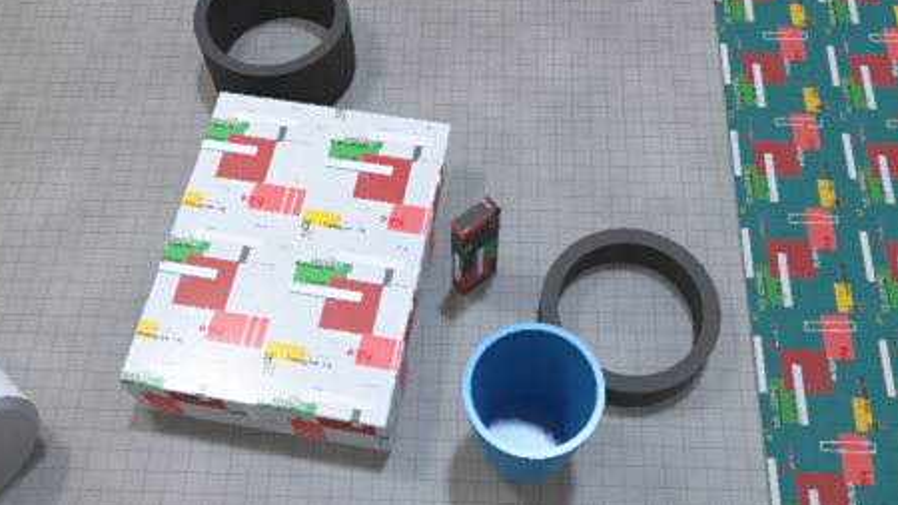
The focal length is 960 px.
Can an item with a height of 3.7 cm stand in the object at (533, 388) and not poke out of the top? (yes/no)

yes

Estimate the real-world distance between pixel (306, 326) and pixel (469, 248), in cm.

9.1 cm

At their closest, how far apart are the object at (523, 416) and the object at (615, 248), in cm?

1.4 cm

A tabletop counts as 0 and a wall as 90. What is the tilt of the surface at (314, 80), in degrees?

90 deg

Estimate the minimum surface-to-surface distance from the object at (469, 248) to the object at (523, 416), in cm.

5.7 cm

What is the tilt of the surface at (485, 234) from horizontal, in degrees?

90 deg

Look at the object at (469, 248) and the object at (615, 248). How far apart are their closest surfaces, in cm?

2.9 cm

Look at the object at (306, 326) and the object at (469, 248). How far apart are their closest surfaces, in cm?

1.4 cm

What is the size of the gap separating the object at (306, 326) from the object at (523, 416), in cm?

3.8 cm

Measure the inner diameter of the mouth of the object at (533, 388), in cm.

5.6 cm

